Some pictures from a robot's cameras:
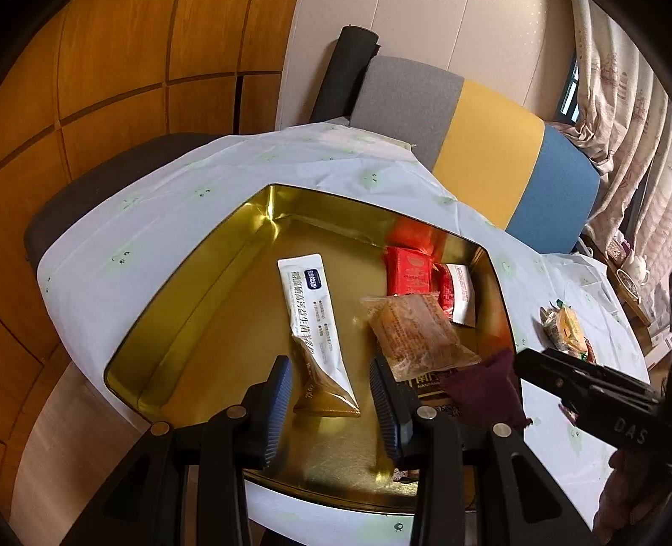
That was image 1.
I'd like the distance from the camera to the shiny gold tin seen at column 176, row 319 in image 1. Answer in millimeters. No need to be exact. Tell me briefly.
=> Looks like 176 mm.
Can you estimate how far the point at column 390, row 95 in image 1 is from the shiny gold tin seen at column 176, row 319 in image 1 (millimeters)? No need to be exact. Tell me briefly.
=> Straight line: 1036 mm.
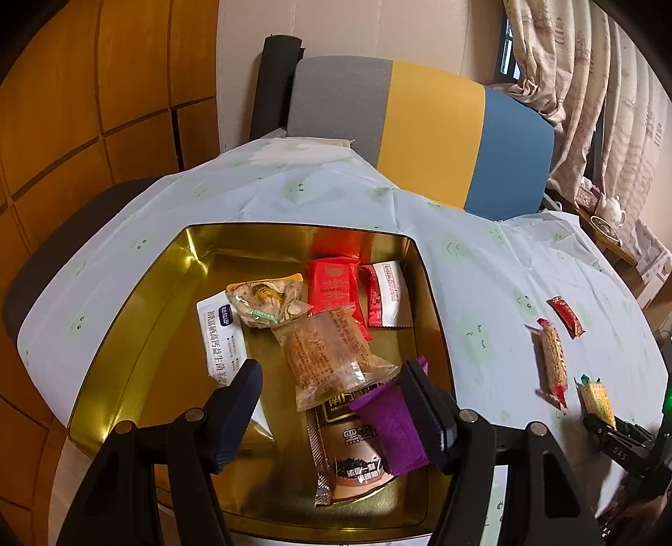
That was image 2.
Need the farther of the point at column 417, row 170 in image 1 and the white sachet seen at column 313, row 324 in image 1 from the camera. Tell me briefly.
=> I think the point at column 417, row 170 in image 1.
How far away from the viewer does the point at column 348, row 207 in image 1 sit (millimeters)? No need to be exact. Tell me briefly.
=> I'd estimate 295 mm.
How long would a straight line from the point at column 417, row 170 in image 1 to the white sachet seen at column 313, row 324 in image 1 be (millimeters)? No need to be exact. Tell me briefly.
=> roughly 466 mm
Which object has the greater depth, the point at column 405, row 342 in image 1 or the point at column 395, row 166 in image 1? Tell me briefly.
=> The point at column 395, row 166 in image 1 is the more distant one.
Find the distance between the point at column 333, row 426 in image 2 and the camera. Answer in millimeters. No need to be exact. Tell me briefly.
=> The point at column 333, row 426 in image 2 sits about 150 mm away.
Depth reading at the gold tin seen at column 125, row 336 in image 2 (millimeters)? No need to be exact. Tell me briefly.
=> 175 mm, roughly.
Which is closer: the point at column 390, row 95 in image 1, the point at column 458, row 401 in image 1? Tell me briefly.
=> The point at column 458, row 401 in image 1 is nearer.
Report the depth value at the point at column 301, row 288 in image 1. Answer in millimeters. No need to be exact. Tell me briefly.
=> Somewhere near 232 mm.
